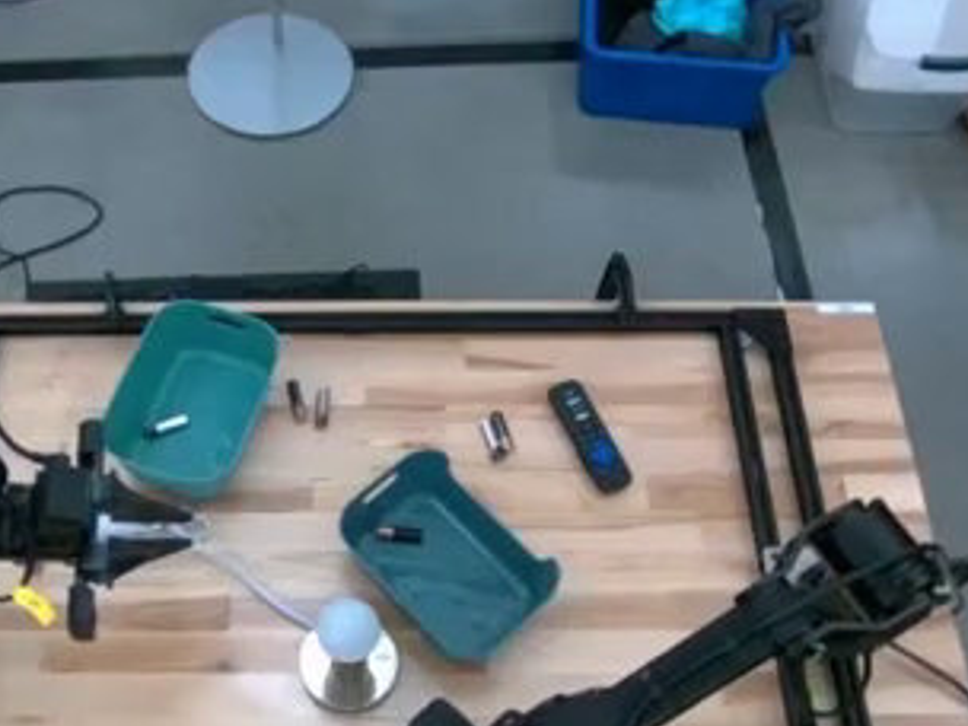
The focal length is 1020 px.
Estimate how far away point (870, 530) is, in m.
0.671
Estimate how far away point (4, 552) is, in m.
0.816
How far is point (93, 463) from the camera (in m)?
0.866
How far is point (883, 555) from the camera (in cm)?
66.4
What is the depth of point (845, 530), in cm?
67.7
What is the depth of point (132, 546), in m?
0.833
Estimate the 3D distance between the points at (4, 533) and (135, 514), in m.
0.108
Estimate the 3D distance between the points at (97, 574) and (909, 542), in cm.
59.4
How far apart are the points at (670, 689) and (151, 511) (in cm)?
43.1
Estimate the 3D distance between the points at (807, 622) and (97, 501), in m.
0.546
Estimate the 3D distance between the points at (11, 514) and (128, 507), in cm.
9.5
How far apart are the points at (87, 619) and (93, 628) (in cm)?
0.9
